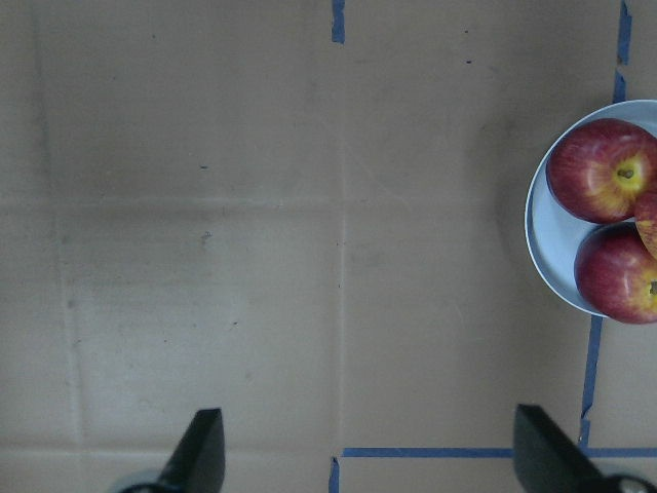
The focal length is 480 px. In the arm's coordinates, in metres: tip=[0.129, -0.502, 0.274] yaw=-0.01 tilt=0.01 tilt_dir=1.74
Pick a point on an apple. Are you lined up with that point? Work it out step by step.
Apple: pixel (603, 163)
Spot straight below the gripper: (345, 281)
Error right in the image ~ 0.184 m
Error up in the image ~ 0.093 m
Image right, in the arm's axes = (cos(yaw), sin(yaw)) = (cos(-0.01), sin(-0.01)) = (1.000, -0.010)
Image up, in the arm's axes = (-sin(yaw), cos(yaw)) = (0.010, 1.000)
Move = error right * image right + error up * image up = 0.184 * (1.000, -0.010) + 0.093 * (0.010, 1.000) = (0.185, 0.091) m
New position = tip + move = (0.129, -0.502) + (0.185, 0.091) = (0.314, -0.411) m
Length of the move = sqrt(0.185**2 + 0.091**2) = 0.206 m
Lined up (within 0.02 m)? 0.206 >= 0.02, so no
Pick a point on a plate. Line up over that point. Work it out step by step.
Plate: pixel (555, 233)
Spot straight below the gripper: (345, 281)
Error right in the image ~ 0.181 m
Error up in the image ~ 0.039 m
Image right, in the arm's axes = (cos(yaw), sin(yaw)) = (cos(-0.01), sin(-0.01)) = (1.000, -0.010)
Image up, in the arm's axes = (-sin(yaw), cos(yaw)) = (0.010, 1.000)
Move = error right * image right + error up * image up = 0.181 * (1.000, -0.010) + 0.039 * (0.010, 1.000) = (0.181, 0.037) m
New position = tip + move = (0.129, -0.502) + (0.181, 0.037) = (0.310, -0.465) m
Length of the move = sqrt(0.181**2 + 0.037**2) = 0.185 m
Lined up before moving (within 0.02 m)? 0.185 >= 0.02, so no
